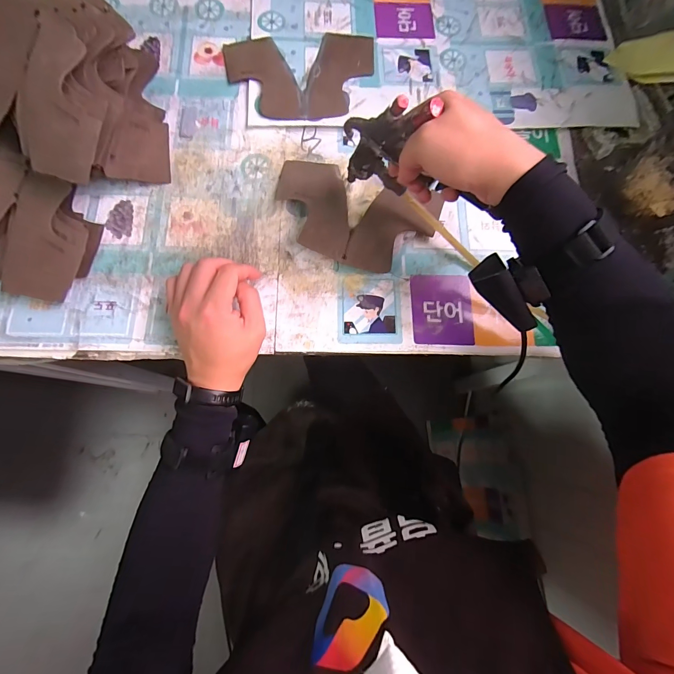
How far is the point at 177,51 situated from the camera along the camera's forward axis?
48.6 centimetres

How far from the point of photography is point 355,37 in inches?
19.58

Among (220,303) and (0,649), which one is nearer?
(220,303)

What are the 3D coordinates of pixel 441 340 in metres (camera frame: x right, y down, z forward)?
(0.117, 0.004, 0.392)

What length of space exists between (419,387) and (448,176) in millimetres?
1007

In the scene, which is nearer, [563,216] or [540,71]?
[563,216]

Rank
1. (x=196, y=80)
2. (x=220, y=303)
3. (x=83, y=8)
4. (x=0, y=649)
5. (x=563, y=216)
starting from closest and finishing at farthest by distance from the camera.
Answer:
(x=563, y=216) < (x=220, y=303) < (x=83, y=8) < (x=196, y=80) < (x=0, y=649)

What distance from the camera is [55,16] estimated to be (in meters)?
0.365

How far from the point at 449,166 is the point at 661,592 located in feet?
0.983

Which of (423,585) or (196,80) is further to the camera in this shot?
(196,80)

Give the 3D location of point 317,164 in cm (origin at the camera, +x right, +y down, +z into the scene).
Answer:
(-2.5, -21.8, 44.1)

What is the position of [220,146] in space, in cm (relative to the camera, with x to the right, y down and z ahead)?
(-15.0, -24.6, 45.0)

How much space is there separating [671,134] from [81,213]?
2.181 ft

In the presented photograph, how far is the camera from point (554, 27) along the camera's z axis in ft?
1.692

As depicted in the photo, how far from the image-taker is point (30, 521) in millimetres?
1233

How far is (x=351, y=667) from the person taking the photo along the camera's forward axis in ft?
0.773

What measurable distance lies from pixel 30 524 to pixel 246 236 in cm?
149.6

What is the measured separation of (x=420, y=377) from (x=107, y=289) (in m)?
1.007

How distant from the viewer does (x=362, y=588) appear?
0.911 ft

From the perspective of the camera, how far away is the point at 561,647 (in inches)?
8.20

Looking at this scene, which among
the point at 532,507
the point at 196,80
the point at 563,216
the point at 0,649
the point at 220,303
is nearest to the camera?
the point at 563,216

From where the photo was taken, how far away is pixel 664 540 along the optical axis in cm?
20.4

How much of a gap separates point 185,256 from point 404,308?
26.5 centimetres
